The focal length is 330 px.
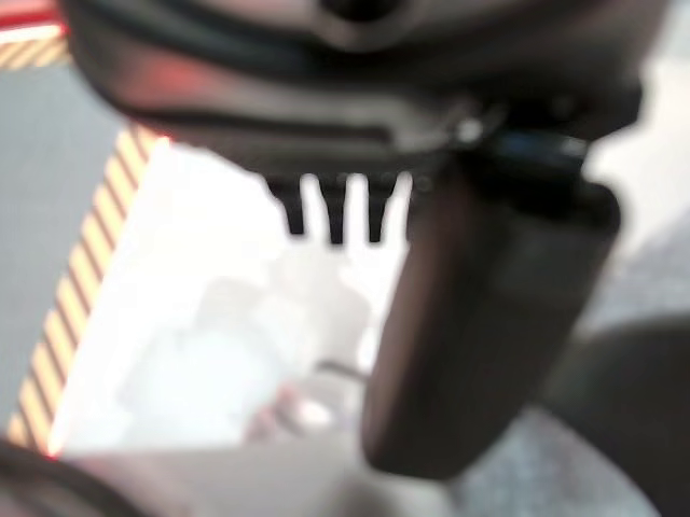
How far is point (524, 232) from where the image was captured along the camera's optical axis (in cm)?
4.7

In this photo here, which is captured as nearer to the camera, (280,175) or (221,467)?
(280,175)

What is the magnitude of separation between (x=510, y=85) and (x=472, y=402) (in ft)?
0.179

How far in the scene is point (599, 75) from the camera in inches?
1.50

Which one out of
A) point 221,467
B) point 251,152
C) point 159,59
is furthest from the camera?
point 221,467

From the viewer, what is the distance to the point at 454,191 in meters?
0.057

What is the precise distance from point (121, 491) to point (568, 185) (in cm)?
15.5

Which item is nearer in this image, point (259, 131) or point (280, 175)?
point (259, 131)

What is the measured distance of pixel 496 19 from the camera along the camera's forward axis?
35 mm

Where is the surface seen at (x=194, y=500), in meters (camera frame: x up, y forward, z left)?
(-0.087, 0.124, 0.063)

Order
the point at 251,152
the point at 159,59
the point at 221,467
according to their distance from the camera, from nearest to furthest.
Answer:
the point at 159,59 → the point at 251,152 → the point at 221,467

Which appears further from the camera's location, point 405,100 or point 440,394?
point 440,394

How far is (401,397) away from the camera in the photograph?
0.247ft

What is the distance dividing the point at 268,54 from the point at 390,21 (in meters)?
0.015

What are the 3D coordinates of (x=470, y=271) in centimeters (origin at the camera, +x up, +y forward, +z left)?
(0.0, 5.3, -1.8)

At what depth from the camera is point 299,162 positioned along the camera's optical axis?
0.063 m

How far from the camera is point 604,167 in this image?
1.527 feet

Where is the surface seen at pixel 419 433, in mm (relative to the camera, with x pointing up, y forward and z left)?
(-38, 76, -14)

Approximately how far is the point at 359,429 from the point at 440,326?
0.047m

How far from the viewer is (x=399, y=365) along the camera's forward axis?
74 millimetres

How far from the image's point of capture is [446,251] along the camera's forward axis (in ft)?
0.188

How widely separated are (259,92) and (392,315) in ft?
0.167

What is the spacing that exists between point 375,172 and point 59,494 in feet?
0.430
